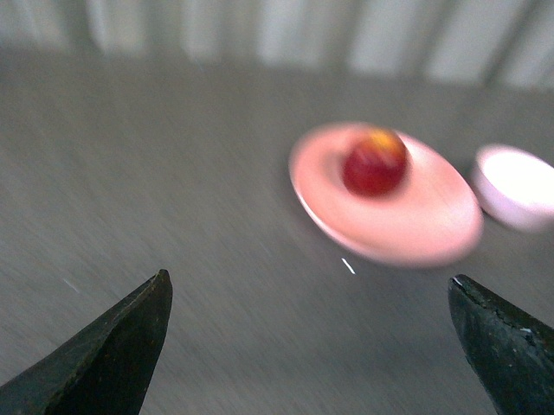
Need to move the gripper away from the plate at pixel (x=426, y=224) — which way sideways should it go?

left

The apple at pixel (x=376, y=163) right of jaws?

Yep

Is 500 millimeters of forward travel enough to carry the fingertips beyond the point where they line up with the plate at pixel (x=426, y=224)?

Yep

